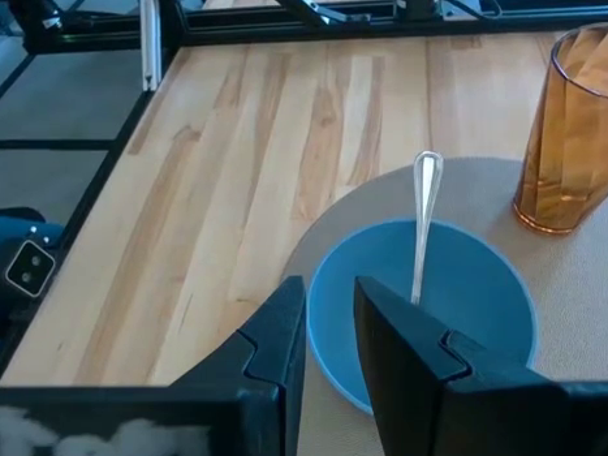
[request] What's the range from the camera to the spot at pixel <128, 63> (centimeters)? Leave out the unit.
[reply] 229.0
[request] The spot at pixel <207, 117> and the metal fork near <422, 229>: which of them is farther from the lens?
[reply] spot at pixel <207, 117>
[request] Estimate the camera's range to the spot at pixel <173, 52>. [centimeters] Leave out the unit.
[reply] 65.3
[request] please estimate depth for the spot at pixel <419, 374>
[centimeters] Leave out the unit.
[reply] 6.8
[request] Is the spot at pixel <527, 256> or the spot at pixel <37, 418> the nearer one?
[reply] spot at pixel <37, 418>
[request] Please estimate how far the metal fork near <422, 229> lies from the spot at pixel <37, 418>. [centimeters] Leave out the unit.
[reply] 30.8
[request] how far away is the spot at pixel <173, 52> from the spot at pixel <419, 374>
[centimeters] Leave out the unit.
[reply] 69.1
